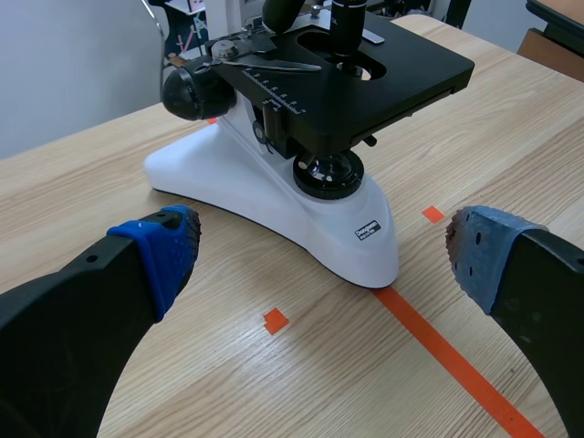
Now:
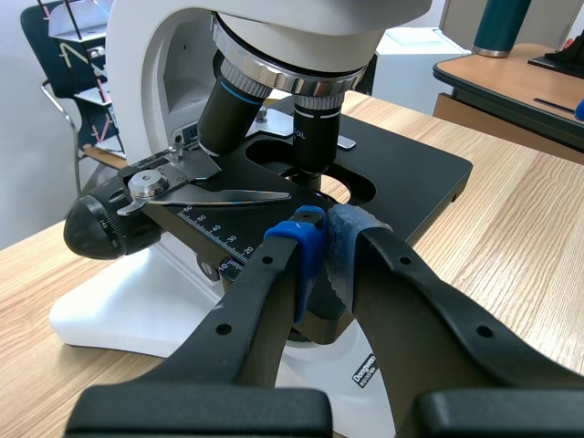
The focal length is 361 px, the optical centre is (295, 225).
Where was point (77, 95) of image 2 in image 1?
[167, 3]
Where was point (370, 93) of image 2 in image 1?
[459, 27]
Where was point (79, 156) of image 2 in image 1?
[165, 64]
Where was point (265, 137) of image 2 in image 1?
[315, 30]
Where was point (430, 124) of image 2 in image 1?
[500, 57]
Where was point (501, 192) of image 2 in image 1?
[550, 129]
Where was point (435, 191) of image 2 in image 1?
[433, 77]
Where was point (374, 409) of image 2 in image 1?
[368, 258]
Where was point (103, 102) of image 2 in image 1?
[190, 12]
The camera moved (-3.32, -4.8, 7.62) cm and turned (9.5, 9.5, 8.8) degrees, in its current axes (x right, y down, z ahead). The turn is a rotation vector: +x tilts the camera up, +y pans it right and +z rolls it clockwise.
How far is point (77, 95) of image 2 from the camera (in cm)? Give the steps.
Match in image 1: (167, 3)
Lens distortion: small
With the camera's turn undone = (167, 3) rotated by (-9.5, -9.5, -8.8) degrees = (80, 90)
Shift in y = 90 - 95 = -5 px, too small to triangulate
Estimated depth: about 106.3 cm
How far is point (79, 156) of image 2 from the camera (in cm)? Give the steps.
Match in image 1: (165, 64)
Lens distortion: small
With the camera's turn undone = (165, 64) rotated by (-9.5, -9.5, -8.8) degrees = (82, 148)
Shift in y = 148 - 156 = -8 px, too small to triangulate
Estimated depth: about 117.0 cm
